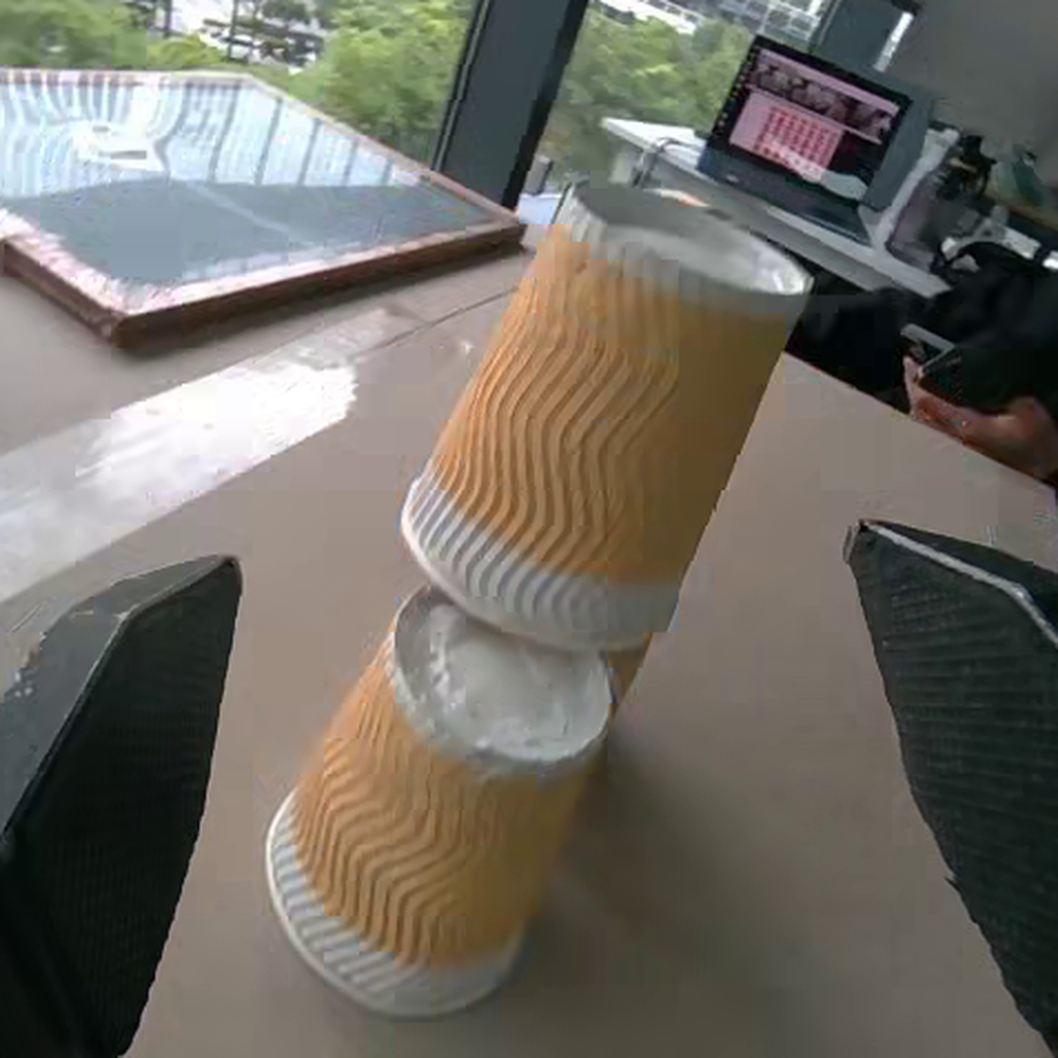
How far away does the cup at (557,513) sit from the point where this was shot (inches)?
6.8 inches

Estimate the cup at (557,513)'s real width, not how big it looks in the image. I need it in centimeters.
5.6 centimeters

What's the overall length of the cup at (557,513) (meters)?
0.098 meters

